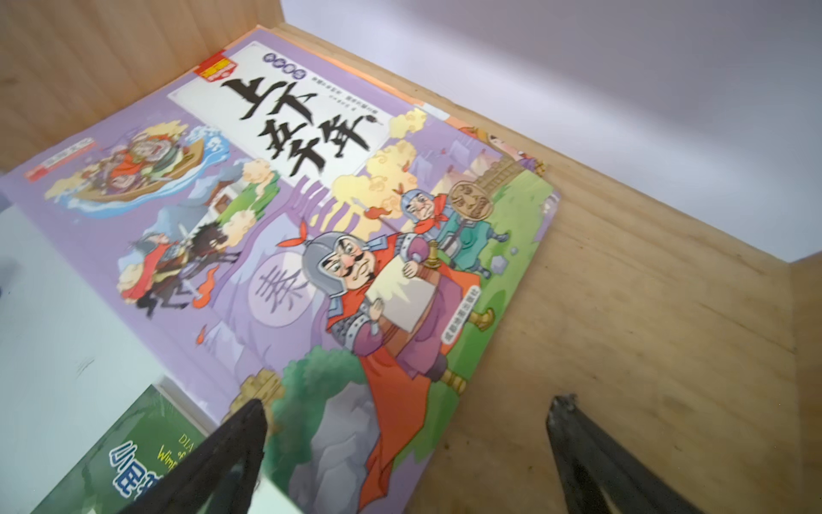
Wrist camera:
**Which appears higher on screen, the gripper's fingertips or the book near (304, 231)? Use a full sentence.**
In the photo, the book near (304, 231) appears higher than the gripper's fingertips.

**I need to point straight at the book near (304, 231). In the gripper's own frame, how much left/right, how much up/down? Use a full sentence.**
The alignment correction needed for the book near (304, 231) in the tool frame is 1.9 in to the left and 1.3 in up.

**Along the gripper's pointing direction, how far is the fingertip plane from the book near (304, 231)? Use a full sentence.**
In the gripper's forward direction, the gap from the tips to the book near (304, 231) measures 2.6 in.

